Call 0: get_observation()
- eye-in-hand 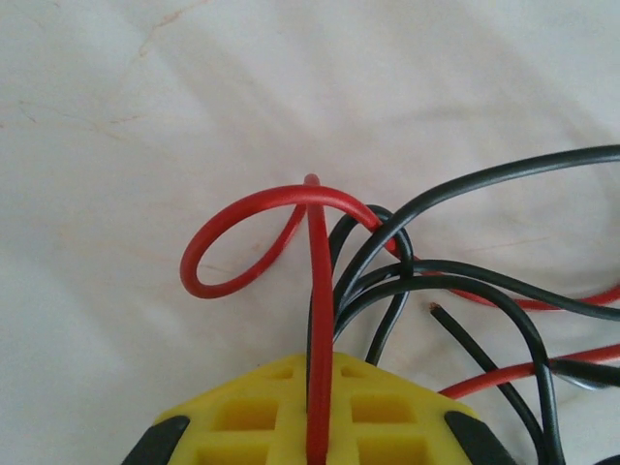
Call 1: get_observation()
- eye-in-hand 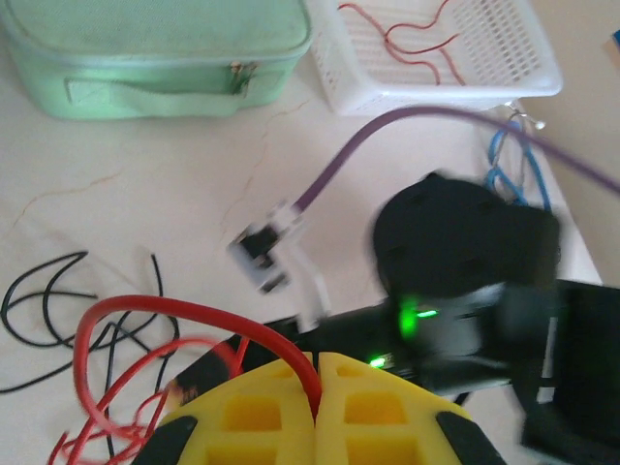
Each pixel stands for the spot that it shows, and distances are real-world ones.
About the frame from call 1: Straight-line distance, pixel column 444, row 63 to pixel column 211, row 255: 462 millimetres.
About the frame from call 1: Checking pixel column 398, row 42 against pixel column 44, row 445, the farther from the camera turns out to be pixel column 398, row 42.
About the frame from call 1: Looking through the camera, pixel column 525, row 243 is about 130 millimetres away.
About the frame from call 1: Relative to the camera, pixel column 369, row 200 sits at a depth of 451 millimetres.
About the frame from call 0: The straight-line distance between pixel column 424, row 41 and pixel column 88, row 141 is 102 millimetres.
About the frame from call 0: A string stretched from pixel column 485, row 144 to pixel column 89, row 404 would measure 129 millimetres.
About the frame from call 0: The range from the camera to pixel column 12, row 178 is 102 millimetres.
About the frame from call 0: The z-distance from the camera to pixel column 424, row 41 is 115 millimetres.
